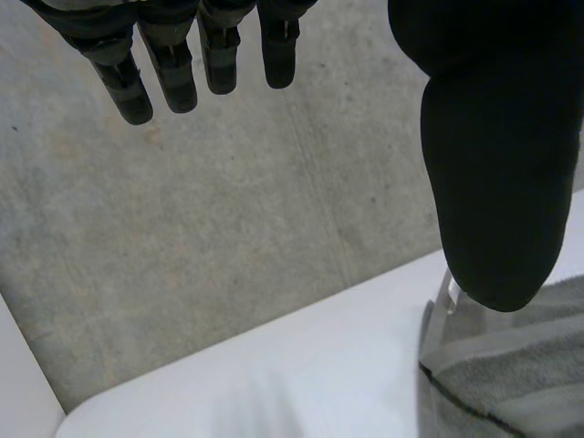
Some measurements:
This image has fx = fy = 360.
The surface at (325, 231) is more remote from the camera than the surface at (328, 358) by 18.7 centimeters.
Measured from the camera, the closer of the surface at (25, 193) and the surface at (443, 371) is the surface at (443, 371).
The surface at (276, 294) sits 69.6 centimeters from the camera.
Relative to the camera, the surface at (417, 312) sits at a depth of 55.0 centimeters.
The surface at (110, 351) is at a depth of 64.1 centimeters.
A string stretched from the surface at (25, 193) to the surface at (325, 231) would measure 51.9 centimeters.
